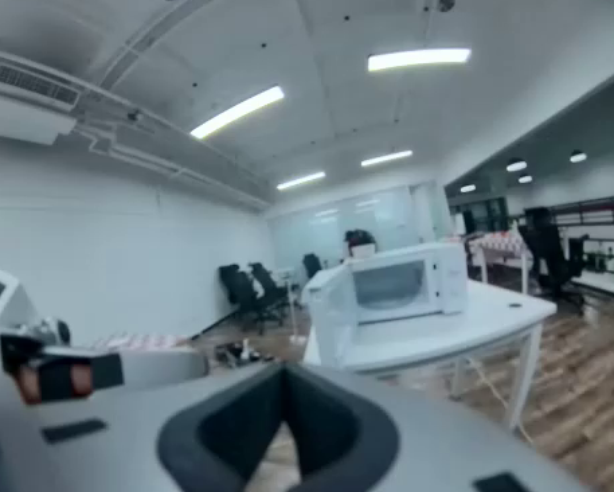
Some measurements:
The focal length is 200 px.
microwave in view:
yes
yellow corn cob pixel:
not in frame
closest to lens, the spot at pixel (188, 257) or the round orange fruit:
not found
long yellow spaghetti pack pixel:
not in this picture
